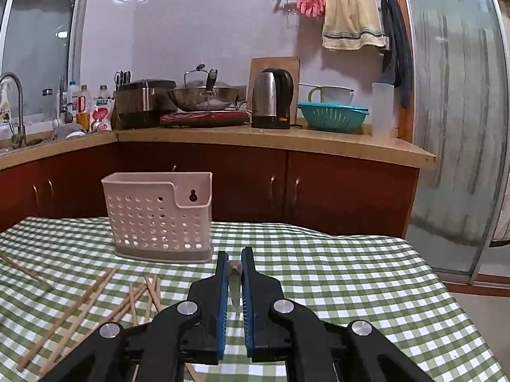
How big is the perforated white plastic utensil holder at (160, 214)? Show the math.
True span ≈ 15.9 cm
Edge pixels: (157, 172), (157, 261)
Apparent span = 261 - 172 = 89 px
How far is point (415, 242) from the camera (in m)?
1.266
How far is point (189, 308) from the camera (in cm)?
7.2
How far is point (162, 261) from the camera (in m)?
0.423
